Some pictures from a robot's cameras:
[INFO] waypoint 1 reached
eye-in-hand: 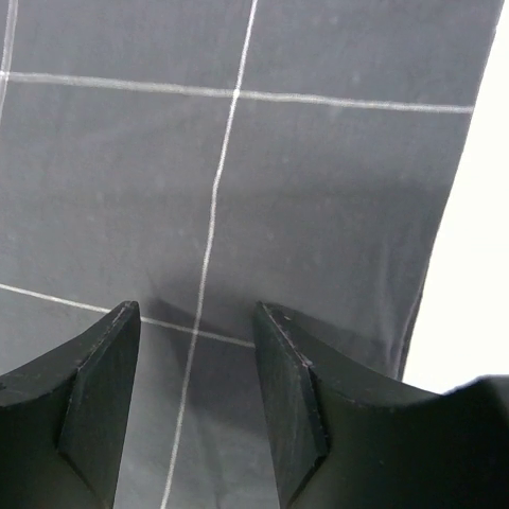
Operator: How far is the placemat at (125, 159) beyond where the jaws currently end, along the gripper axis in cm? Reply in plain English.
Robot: 5.0 cm.
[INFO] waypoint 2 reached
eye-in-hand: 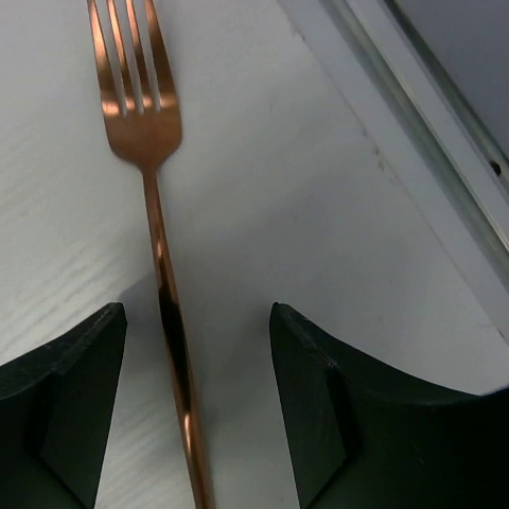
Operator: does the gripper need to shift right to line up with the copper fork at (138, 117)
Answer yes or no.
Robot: No
